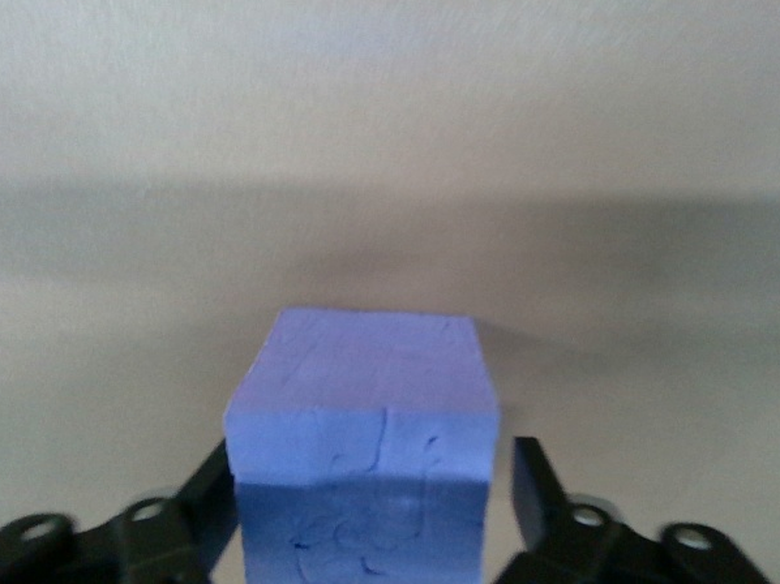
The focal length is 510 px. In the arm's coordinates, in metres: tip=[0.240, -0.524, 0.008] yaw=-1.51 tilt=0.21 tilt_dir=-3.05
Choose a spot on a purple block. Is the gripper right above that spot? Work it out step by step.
Purple block: pixel (361, 462)
Going straight down, the gripper lands at: (385, 439)
Offset right in the image ≈ -0.001 m
Offset up in the image ≈ 0.035 m (measured in the arm's xy plane; from this camera angle, the point appears below the landing spot)
Image right, in the arm's axes = (cos(yaw), sin(yaw)) = (cos(-1.51), sin(-1.51)) = (0.061, -0.998)
Image up, in the arm's axes = (-sin(yaw), cos(yaw)) = (0.998, 0.061)
Move = offset right * image right + offset up * image up = -0.001 * (0.061, -0.998) + 0.035 * (0.998, 0.061) = (0.035, 0.003) m
Goal = tip + move = (0.240, -0.524) + (0.035, 0.003) = (0.275, -0.521) m
Length of the move = sqrt(0.035^2 + 0.003^2) = 0.035 m
Lined up (within 0.02 m)? 0.035 >= 0.02, so no
